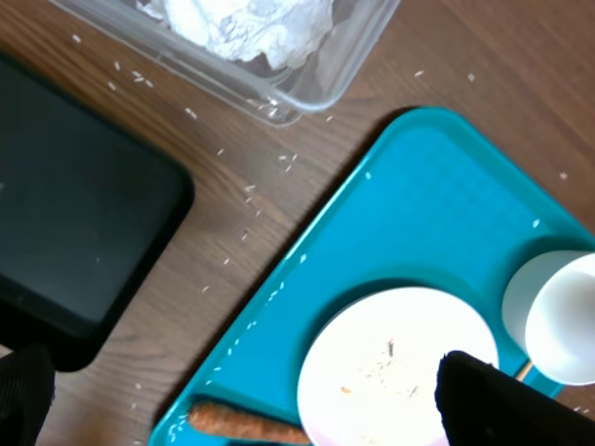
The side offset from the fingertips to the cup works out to 26.0 centimeters right.
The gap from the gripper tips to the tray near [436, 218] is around 31.0 centimeters.
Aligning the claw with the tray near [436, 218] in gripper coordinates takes 16.7 centimeters right and 7.9 centimeters down.
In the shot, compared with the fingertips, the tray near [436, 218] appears higher.
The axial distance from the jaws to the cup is 18.8 centimeters.
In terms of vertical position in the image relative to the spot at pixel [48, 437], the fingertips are further up.
